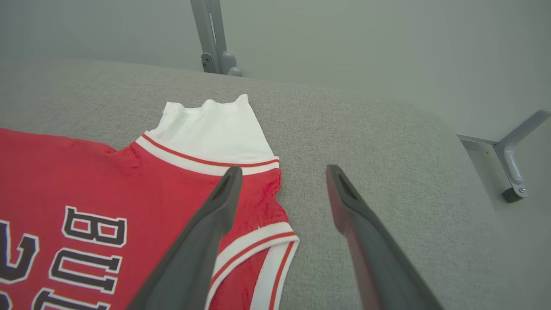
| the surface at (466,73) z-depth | 0.55 m |
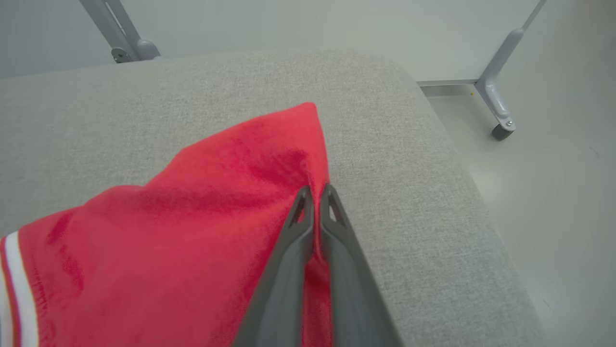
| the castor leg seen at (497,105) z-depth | 0.70 m |
